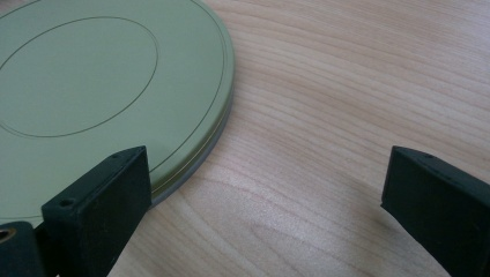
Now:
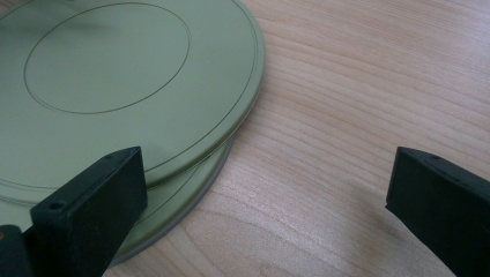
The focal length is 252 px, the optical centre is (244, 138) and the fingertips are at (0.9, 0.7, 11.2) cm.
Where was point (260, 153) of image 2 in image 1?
[253, 127]
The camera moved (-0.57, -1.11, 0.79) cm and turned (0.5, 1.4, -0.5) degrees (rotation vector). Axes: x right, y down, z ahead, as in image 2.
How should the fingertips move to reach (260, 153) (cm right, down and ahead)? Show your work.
Match in image 1: (253, 127)
Lens distortion: small
Without the rotation = (253, 127) rotated by (-0.5, -1.4, 0.5) degrees = (247, 129)
Disparity in y = 129 − 153 = -24 px
Pixels from centre = 129 − 138 = -9 px
Depth = (focal length × move down − pixels from centre × move ahead) ÷ disparity = (252 × (-1.11) − (-9) × 0.79) ÷ (-24) = (-279.72 − (-7.11)) ÷ (-24) = -272.61 ÷ (-24) = 11.4 cm
Right of the camera = (x − centre x) × depth ÷ focal length = (260 − 244) × 11.4 ÷ 252 = 0.7 cm
Down from the camera = (y − centre y) × depth ÷ focal length = (153 − 138) × 11.4 ÷ 252 = 0.7 cm
From the fingertips = (right, down, depth) − fingertips = (0.7, 0.7, 11.4) − (0.9, 0.7, 11.2) = (-0.2, 0.0, 0.2) cm
Between the fingers? yes
